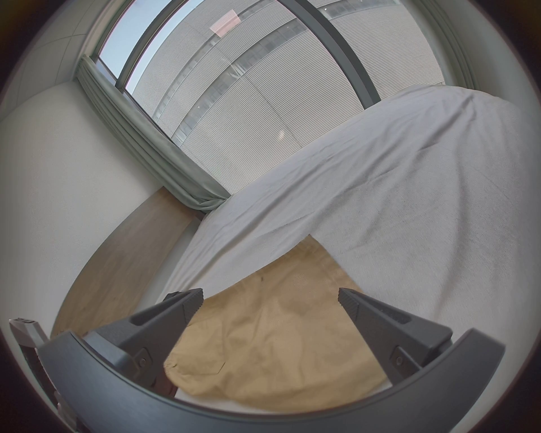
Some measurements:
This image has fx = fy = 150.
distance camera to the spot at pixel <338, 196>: 13.0 inches
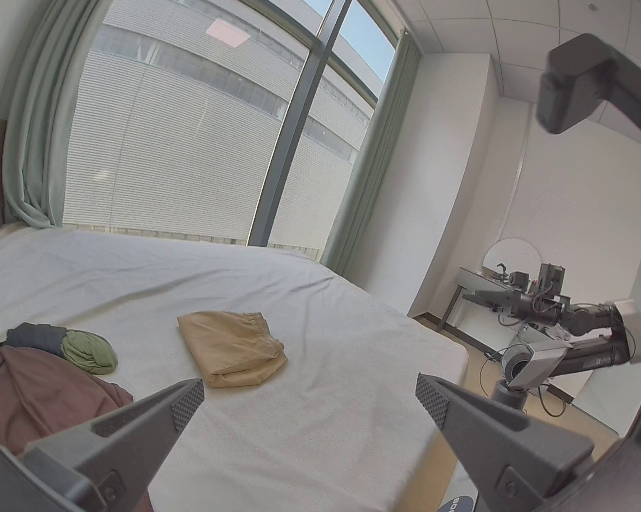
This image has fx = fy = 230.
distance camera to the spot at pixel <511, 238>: 84.8 inches
